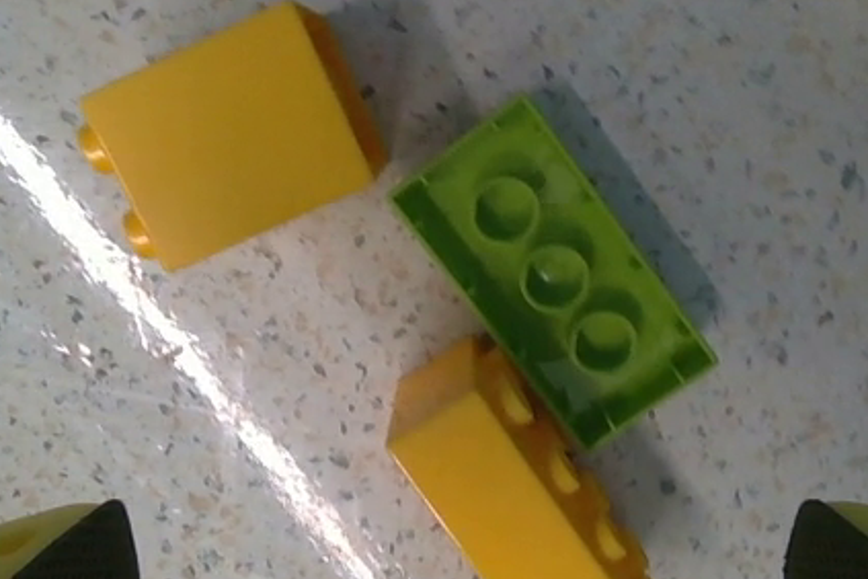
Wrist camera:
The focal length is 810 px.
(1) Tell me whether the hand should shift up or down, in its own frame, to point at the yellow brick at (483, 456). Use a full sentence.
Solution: For pointing at the yellow brick at (483, 456), the required vertical shift in the tool frame is down.
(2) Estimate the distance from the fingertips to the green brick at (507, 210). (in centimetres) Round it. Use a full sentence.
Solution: The distance separating the green brick at (507, 210) from the fingertips is 7 cm.
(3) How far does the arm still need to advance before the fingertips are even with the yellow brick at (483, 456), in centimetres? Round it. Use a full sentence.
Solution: Only counting the approach direction, the yellow brick at (483, 456) is forward of the fingertip plane by 4 cm.
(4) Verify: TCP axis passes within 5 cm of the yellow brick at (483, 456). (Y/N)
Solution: Y
